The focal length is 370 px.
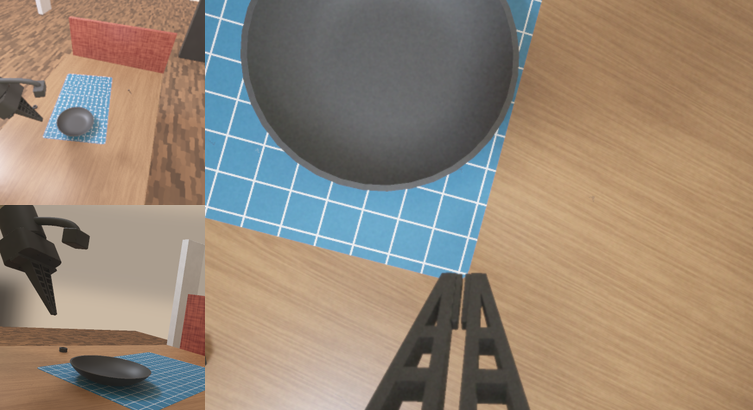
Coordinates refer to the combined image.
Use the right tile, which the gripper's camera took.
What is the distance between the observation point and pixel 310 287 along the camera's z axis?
0.199 m

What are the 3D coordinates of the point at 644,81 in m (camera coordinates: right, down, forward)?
(0.094, -0.071, 0.210)

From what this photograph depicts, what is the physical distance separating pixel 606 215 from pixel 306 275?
170 millimetres

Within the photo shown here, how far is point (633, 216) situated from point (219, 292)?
23.1 centimetres

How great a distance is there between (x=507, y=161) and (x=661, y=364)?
0.479 ft

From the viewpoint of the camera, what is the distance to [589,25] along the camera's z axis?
0.209 m

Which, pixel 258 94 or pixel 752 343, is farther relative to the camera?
pixel 752 343

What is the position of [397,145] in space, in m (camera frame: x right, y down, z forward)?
(-0.043, -0.032, 0.196)

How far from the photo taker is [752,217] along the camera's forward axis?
0.701 ft

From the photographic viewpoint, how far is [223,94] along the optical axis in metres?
0.197

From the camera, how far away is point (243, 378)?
7.76 inches

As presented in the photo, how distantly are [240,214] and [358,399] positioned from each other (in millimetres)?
119

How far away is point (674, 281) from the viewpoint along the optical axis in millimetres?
211

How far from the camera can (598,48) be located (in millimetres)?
209

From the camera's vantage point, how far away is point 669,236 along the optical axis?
8.30 inches

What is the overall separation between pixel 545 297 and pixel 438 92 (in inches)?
5.04

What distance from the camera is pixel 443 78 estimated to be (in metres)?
0.199

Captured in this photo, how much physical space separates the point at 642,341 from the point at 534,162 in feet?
0.390

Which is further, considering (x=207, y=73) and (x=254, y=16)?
(x=207, y=73)

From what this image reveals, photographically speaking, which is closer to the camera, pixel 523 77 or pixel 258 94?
pixel 258 94

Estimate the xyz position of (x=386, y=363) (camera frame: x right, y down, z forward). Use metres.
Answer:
(-0.051, 0.087, 0.201)
